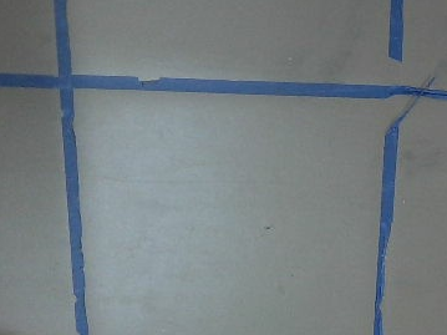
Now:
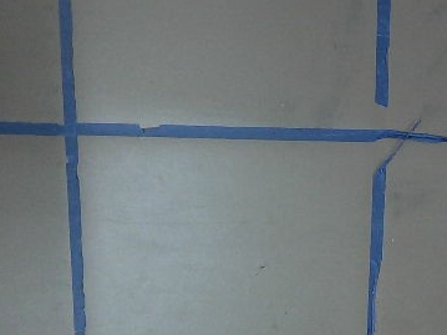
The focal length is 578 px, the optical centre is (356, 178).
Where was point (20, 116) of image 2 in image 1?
[12, 66]
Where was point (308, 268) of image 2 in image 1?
[315, 230]
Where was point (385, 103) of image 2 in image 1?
[399, 57]
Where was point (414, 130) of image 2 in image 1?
[429, 86]
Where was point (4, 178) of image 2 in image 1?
out of view
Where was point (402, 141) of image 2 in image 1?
[416, 98]
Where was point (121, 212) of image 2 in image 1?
[120, 169]
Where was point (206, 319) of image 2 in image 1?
[209, 281]
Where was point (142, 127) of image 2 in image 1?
[141, 80]
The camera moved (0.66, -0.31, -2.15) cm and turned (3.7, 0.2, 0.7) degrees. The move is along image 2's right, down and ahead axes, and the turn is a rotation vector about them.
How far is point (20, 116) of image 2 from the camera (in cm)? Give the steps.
Match in image 1: (12, 66)
Lens distortion: small
Without the rotation = (12, 66) rotated by (-3.7, -0.2, -0.7) degrees = (12, 108)
Shift in x = 12 - 20 = -8 px, too small to triangulate
Estimated depth ~ 44.9 cm
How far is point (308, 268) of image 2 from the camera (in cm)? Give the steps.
Match in image 1: (315, 230)
Lens distortion: small
Without the rotation = (315, 230) rotated by (-3.7, -0.2, -0.7) degrees = (314, 268)
Shift in x = 314 - 308 = 6 px, too small to triangulate
Estimated depth ~ 46.6 cm
